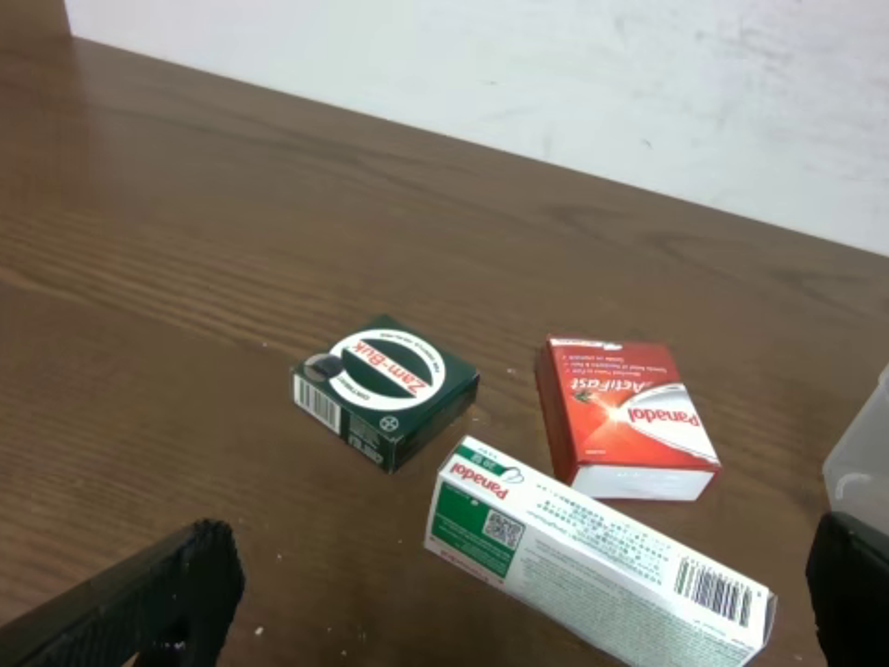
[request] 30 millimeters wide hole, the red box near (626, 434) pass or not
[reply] No
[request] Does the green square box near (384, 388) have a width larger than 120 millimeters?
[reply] No
